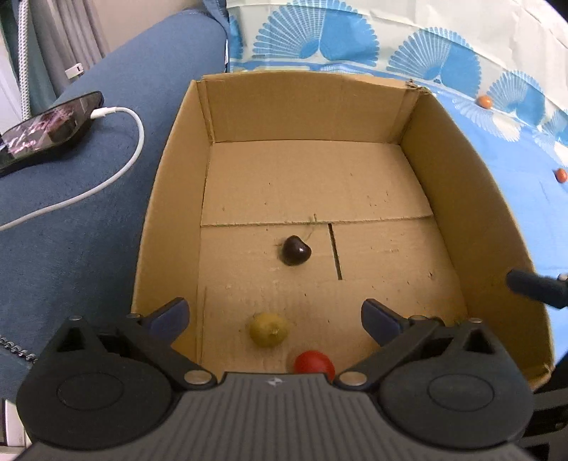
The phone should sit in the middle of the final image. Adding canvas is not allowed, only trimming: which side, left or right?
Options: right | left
right
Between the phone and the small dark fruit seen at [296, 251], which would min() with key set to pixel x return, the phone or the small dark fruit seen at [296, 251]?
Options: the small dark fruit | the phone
the phone
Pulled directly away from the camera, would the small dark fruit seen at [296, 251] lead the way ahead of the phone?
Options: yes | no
yes
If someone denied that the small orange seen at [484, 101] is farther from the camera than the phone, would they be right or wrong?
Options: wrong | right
wrong
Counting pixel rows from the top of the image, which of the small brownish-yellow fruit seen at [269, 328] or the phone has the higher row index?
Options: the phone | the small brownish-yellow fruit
the small brownish-yellow fruit
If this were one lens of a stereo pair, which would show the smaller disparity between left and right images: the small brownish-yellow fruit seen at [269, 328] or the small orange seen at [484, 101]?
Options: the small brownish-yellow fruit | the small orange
the small orange
